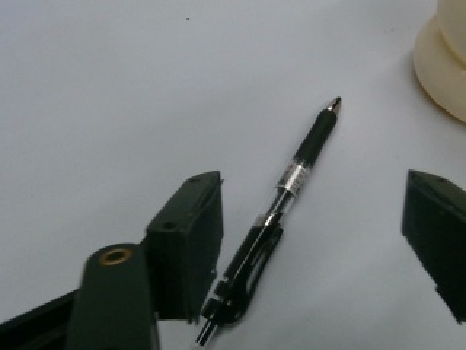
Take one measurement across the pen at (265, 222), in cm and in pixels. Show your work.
Real span ~ 1.4 cm
Edge pixels: (256, 217), (281, 232)
Span in the image = sqrt((281 - 256)**2 + (232 - 217)**2) = 29 px
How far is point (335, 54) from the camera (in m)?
0.221
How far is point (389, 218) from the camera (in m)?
0.163
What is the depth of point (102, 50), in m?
0.206
